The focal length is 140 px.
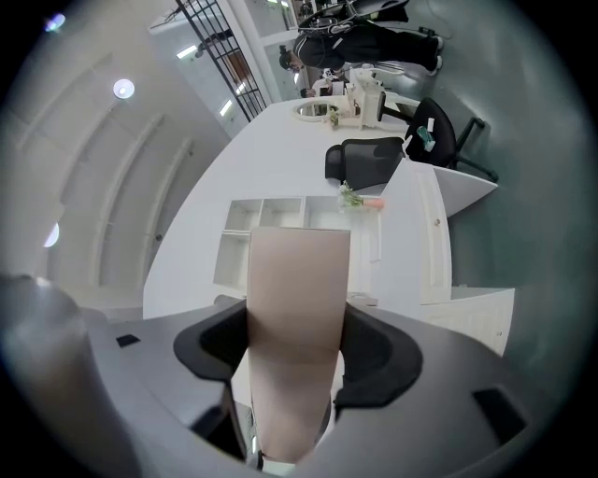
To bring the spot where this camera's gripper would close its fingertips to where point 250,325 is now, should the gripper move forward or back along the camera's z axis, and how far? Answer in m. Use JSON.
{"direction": "back", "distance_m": 0.029}

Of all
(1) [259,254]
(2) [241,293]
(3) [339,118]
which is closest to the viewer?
(1) [259,254]

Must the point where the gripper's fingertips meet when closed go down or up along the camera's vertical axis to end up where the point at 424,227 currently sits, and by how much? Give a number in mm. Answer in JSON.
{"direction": "up", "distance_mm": 90}

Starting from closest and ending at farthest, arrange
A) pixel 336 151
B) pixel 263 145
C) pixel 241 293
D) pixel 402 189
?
pixel 402 189, pixel 241 293, pixel 336 151, pixel 263 145

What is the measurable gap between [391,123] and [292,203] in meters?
1.569

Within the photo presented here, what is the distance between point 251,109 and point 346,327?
18.626 feet

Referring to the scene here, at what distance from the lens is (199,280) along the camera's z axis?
49.96 inches

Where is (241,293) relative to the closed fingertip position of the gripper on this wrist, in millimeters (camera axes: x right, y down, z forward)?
(-388, 340, 790)

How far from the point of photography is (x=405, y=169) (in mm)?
529

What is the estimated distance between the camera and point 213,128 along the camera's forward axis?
147.31 inches

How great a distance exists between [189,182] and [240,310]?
5481 millimetres

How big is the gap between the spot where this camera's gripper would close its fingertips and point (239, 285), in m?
1.201

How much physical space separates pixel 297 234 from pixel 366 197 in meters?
0.956

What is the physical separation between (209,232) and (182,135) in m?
5.246

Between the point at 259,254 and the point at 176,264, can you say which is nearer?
the point at 259,254

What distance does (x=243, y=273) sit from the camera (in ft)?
3.955

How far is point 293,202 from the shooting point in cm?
106.7

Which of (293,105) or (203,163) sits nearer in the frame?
(293,105)

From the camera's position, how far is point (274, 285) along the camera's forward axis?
0.258 ft

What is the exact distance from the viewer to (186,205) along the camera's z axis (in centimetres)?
162.9

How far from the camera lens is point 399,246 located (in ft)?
1.973

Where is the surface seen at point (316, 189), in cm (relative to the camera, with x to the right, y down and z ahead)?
(16.2, -44.3, 126.5)

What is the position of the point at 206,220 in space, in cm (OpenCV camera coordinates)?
(-106.7, -18.4, 144.9)

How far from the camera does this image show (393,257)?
65.2 cm

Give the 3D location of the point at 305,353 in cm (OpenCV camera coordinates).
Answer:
(0.4, 7.6, 7.6)

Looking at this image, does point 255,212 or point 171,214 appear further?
point 171,214

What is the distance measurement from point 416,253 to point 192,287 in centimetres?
186.4
